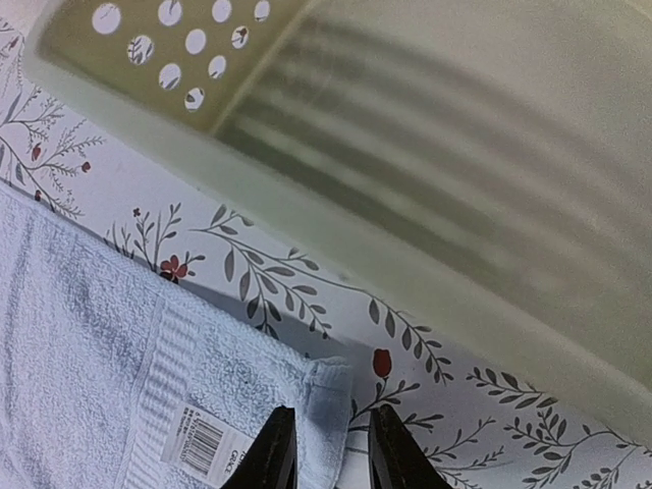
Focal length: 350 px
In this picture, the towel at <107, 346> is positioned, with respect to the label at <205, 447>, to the left.
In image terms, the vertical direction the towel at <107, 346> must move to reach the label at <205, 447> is down.
